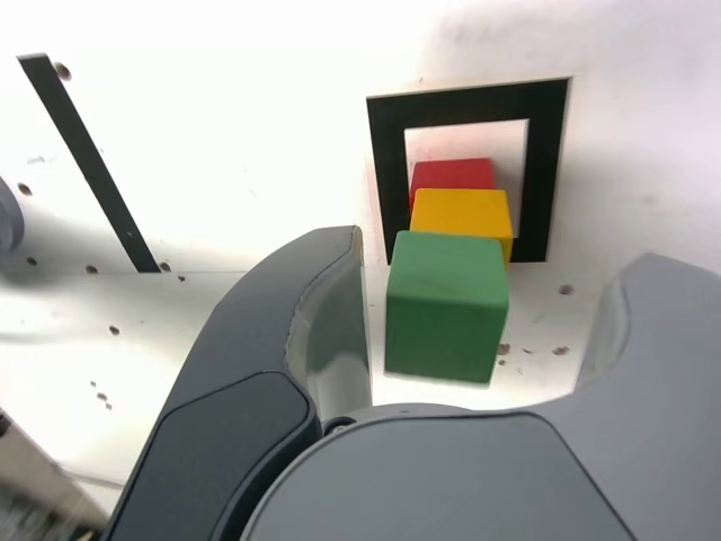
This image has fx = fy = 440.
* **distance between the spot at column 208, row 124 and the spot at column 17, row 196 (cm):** 17
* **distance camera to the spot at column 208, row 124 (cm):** 25
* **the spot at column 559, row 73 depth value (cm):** 20
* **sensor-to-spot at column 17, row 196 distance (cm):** 30
